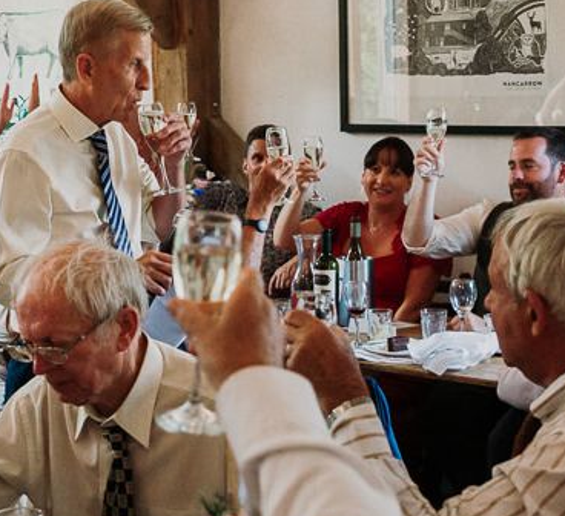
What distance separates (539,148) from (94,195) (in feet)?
6.96

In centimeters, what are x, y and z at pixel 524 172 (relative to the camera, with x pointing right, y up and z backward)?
(94, 33, -558)

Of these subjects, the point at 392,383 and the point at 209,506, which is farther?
the point at 392,383

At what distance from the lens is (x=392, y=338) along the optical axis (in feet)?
15.1

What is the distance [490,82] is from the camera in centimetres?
635

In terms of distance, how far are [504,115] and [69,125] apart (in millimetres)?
2770

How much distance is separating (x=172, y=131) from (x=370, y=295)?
1.61 metres

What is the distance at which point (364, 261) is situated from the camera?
16.6 feet

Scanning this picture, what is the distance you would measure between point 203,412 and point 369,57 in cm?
526

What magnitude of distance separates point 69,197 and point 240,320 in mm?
2793

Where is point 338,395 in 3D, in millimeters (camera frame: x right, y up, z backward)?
(82, -202, -2096)

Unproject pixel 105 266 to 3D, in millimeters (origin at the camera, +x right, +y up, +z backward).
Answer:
(-329, -16, -2625)

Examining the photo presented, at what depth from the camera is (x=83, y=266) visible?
8.57 feet

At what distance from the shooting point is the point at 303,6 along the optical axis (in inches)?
277

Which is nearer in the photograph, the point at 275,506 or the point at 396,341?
the point at 275,506

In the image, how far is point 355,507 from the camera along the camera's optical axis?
1.14 meters

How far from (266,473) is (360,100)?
18.8 feet

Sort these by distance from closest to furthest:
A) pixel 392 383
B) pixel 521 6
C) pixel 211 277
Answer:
pixel 211 277 < pixel 392 383 < pixel 521 6

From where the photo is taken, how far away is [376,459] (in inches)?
82.4

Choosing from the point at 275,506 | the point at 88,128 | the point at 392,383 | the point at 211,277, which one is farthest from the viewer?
the point at 392,383

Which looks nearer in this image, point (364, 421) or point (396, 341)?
point (364, 421)

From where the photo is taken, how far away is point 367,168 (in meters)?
6.00

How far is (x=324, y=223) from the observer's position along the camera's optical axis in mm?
6190
